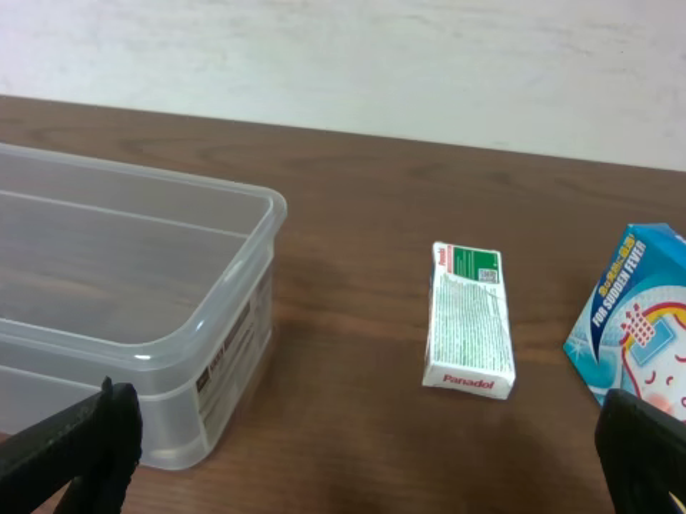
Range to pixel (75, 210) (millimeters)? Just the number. 298
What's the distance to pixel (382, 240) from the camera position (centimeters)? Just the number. 40
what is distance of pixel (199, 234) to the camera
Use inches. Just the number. 11
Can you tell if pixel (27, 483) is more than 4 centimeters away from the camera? Yes.
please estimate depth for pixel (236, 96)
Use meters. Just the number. 0.58
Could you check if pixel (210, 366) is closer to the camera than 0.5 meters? Yes.
